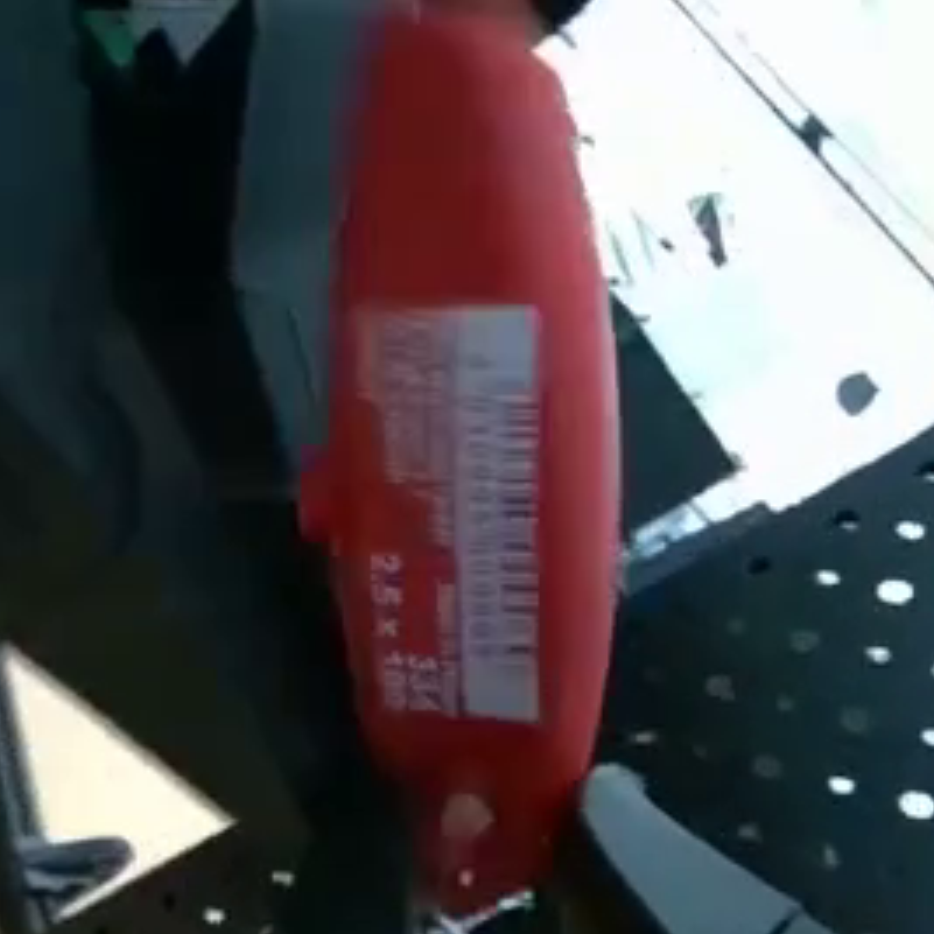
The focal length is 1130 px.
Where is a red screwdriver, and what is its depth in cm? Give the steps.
Pixel: (470, 414)
Edge pixels: (306, 458), (617, 458)
Size in pixels = 617 − 306 = 311 px
True size ≈ 2.5 cm
Depth = focal length × true size / size in pixels = 1130 × 2.5 / 311 = 9.1 cm
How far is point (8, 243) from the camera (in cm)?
8.4
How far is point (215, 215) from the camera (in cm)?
9.5
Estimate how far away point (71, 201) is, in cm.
8.7
